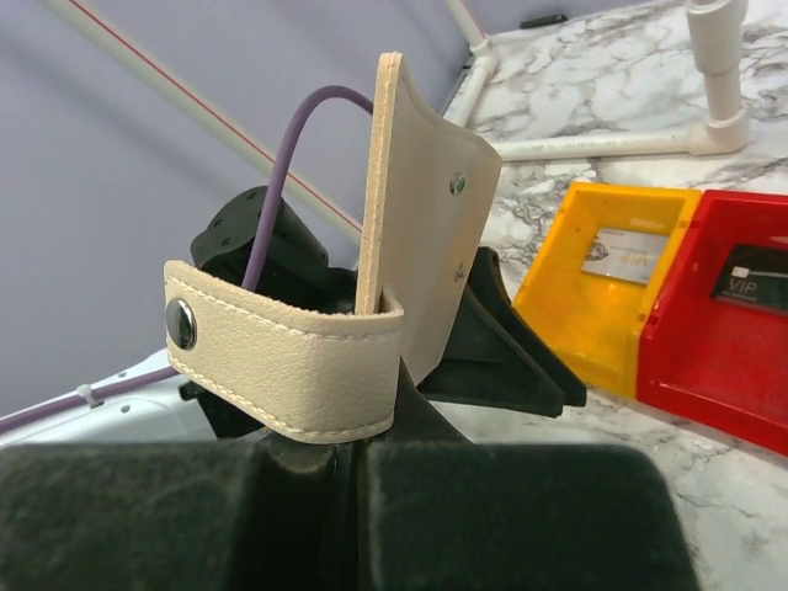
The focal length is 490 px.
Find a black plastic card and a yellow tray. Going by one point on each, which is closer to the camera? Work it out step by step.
Black plastic card: pixel (754, 277), depth ≈ 40.5 cm
Yellow tray: pixel (589, 317), depth ≈ 49.0 cm
Comparison: 40.5 < 49.0
Closer: black plastic card
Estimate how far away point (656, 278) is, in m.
0.39
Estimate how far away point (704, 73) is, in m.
0.41
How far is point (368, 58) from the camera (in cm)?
74.6
